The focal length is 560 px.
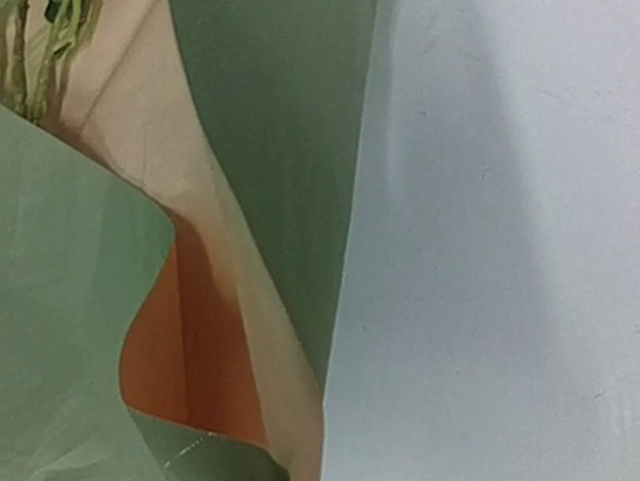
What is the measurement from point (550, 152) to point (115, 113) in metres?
0.194

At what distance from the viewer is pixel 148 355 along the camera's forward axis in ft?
0.732

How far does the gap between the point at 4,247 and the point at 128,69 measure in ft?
0.358

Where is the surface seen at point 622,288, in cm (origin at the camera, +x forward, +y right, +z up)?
(18.4, 10.9, -1.7)

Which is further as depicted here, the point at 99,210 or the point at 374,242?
the point at 99,210

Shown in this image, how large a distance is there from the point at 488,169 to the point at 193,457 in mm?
157

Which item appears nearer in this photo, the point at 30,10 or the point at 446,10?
the point at 446,10

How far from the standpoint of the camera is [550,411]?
18.3cm

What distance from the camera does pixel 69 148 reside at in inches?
9.68

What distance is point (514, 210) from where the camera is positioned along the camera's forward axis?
0.199 metres

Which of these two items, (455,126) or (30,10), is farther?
(30,10)

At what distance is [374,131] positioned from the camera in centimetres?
21.9

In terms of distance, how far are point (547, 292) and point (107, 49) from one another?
0.233m

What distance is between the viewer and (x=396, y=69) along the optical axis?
22.1 cm

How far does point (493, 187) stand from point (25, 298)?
0.704 ft

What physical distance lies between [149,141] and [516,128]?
0.516 ft

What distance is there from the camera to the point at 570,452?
0.178 metres

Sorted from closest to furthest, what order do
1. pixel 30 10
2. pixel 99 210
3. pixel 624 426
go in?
pixel 624 426
pixel 99 210
pixel 30 10

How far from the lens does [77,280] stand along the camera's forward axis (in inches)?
9.34

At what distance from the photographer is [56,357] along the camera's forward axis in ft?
0.773

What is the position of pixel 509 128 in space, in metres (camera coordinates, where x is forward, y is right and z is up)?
(0.205, 0.073, 0.042)

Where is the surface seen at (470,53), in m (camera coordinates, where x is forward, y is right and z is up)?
(0.214, 0.061, 0.075)

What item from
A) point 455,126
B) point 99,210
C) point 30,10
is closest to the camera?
point 455,126
